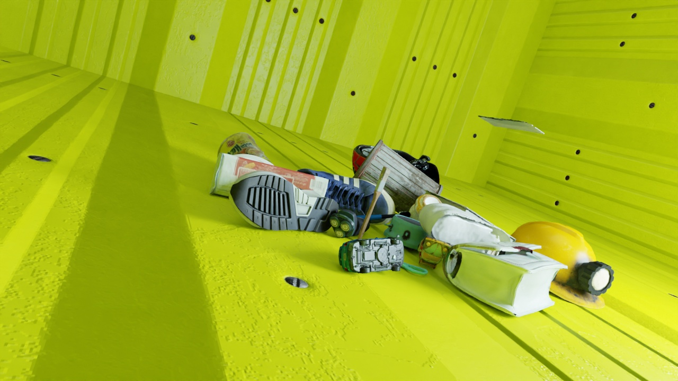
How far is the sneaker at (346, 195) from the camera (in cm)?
102.6
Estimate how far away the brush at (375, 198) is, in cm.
87.7
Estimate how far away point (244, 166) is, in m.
0.910
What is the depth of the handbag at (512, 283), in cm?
82.6
